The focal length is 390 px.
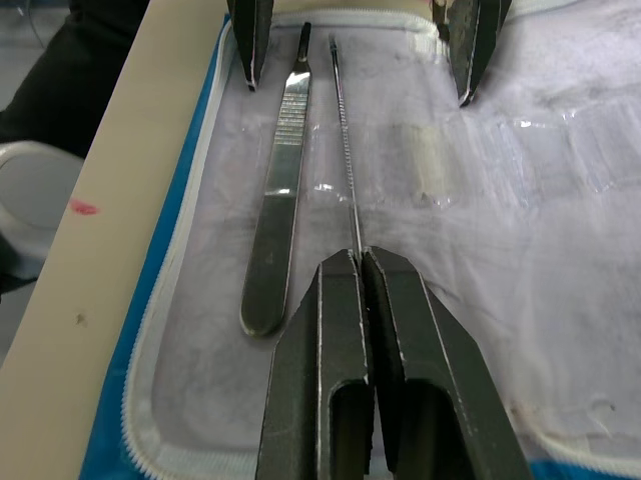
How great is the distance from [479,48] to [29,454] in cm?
16.3

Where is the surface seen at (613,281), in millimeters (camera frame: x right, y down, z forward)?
(73, 11, 96)

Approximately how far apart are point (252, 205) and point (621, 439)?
0.324ft

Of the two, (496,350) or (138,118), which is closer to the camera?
(496,350)

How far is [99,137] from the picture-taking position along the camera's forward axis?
0.415ft

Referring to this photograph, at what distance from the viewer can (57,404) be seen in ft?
0.280

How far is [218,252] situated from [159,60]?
93 mm

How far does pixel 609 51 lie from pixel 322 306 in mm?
139

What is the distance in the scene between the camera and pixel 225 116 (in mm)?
125

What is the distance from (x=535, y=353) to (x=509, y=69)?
0.097 metres

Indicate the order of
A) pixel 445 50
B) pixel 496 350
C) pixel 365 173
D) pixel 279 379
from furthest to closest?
pixel 445 50, pixel 365 173, pixel 496 350, pixel 279 379

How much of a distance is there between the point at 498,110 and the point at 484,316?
0.232 ft

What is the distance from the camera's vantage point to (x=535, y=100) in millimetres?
126

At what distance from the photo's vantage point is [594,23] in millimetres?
141

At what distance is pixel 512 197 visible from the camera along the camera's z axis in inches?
4.30

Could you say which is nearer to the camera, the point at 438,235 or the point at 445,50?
the point at 438,235

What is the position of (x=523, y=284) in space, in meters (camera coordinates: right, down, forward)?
(0.050, 0.012, 0.096)

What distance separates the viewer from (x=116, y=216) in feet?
0.362

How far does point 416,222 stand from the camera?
0.105 metres

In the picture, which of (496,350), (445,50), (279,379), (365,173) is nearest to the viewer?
(279,379)

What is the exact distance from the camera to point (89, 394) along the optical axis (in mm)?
86

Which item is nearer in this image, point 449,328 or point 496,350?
point 449,328

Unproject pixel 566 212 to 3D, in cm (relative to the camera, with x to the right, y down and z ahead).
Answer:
(6.7, -0.6, 10.6)
